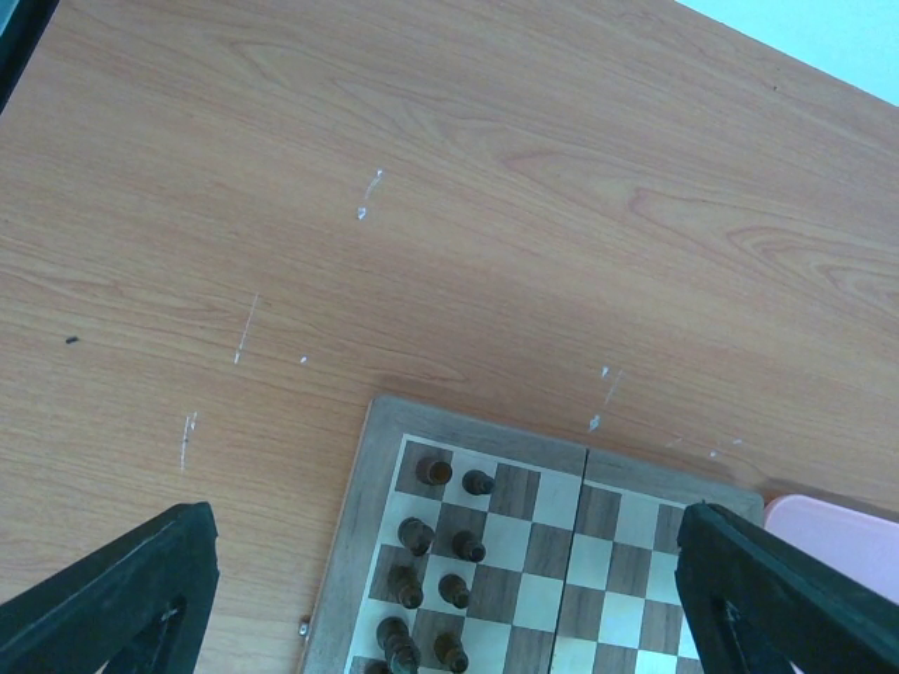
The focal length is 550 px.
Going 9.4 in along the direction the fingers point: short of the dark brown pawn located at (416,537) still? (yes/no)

No.

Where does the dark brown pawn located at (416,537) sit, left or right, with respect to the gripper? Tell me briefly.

Left, no doubt.

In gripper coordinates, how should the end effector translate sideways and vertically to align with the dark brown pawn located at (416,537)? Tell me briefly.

Move the gripper 0.7 in left and 6.0 in down.

